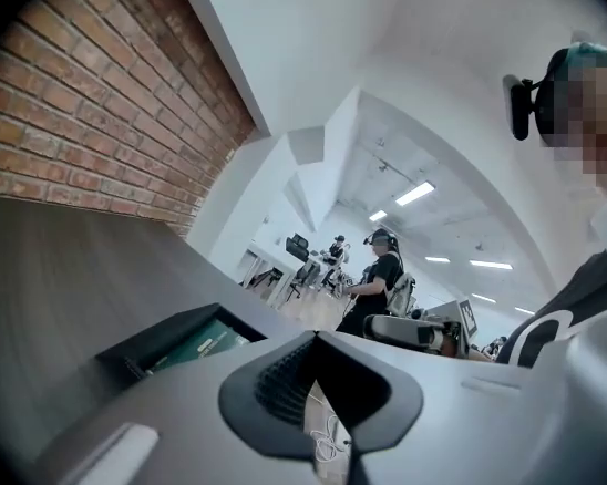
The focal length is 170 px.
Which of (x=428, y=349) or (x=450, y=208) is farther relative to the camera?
(x=450, y=208)

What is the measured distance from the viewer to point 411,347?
0.426ft

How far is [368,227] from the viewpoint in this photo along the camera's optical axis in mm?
3717

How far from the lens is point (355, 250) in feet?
12.270

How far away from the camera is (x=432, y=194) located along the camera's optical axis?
207.7 cm

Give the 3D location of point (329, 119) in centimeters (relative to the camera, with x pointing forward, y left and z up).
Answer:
(66.9, -11.1, 56.6)

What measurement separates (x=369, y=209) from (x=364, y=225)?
384mm

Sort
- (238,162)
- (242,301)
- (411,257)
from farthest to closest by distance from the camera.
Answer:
(411,257)
(238,162)
(242,301)

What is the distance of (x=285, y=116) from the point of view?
0.647 meters

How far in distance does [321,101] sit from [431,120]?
601mm

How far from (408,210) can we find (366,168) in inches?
50.41

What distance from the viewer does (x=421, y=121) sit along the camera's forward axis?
2.185 feet

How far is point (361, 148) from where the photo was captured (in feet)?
7.095

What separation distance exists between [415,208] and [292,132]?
2.937 m

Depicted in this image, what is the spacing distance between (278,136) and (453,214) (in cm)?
288.1

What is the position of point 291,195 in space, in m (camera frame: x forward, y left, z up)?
(1.637, 0.117, 0.468)

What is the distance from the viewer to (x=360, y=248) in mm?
3727

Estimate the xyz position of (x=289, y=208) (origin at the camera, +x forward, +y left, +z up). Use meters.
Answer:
(1.817, 0.152, 0.371)

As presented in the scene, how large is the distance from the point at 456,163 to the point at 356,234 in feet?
10.089

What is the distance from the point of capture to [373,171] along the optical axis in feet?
8.168

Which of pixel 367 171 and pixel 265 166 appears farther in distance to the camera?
pixel 367 171

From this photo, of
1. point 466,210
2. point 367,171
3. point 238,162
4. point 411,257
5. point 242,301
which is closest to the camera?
point 242,301

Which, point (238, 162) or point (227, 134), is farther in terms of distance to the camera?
point (238, 162)
